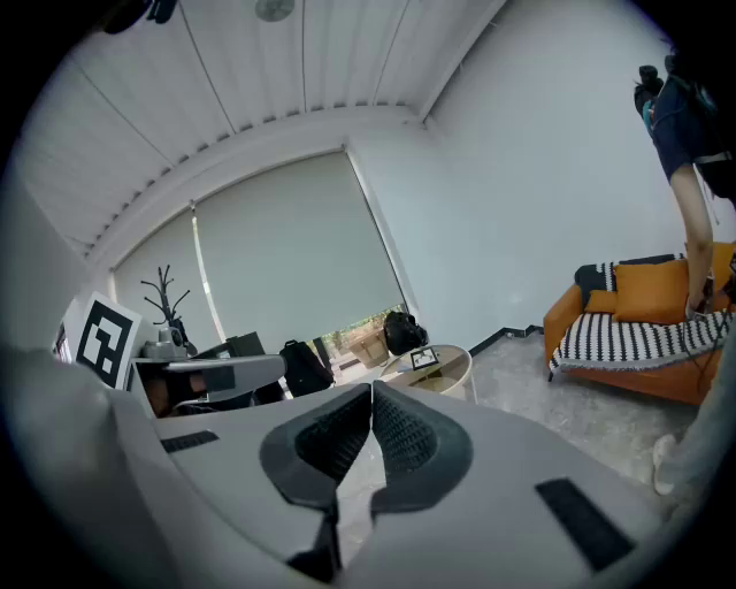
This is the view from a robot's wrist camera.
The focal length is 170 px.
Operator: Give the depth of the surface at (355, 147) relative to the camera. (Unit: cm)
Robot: 146.7 centimeters.
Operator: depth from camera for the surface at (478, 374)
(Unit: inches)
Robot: 55.6 inches.
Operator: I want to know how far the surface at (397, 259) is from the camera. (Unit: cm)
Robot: 161.6 centimeters.
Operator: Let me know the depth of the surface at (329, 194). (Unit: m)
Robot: 1.633 meters.
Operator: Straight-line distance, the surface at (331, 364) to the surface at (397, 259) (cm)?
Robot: 116.7 centimeters.
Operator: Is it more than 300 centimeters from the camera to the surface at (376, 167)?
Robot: No.
